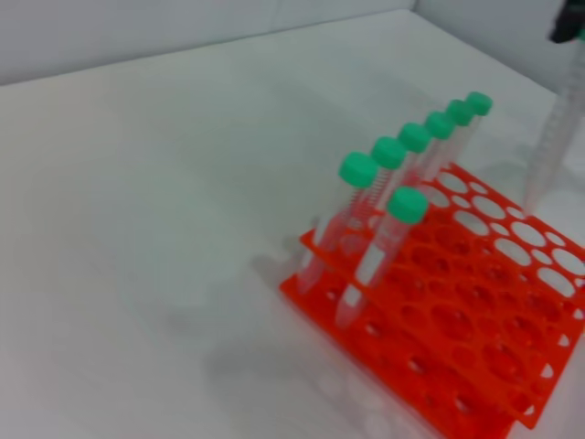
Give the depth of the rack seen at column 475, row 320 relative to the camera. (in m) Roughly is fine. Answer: 0.35 meters
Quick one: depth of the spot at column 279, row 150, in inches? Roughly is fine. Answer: 20 inches
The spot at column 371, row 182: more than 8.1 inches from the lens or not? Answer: Yes
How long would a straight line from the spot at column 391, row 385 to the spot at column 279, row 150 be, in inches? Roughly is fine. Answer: 10 inches
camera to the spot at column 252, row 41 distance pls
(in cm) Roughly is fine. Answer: 67 centimeters
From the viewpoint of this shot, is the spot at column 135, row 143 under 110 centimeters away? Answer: Yes
